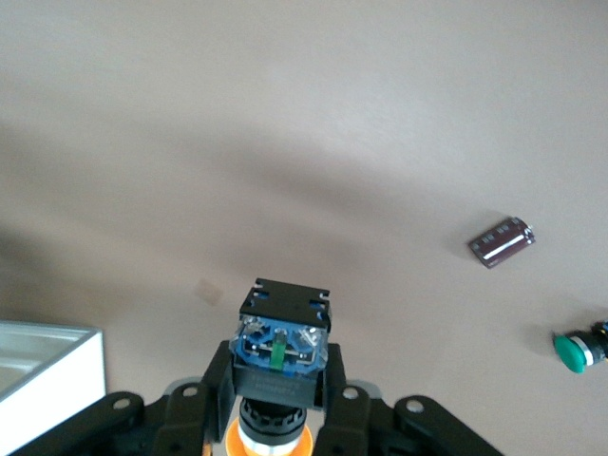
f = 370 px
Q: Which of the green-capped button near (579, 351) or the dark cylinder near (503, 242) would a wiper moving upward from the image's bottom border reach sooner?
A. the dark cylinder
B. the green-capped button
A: B
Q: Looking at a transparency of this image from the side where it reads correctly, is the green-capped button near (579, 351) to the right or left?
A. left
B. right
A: B
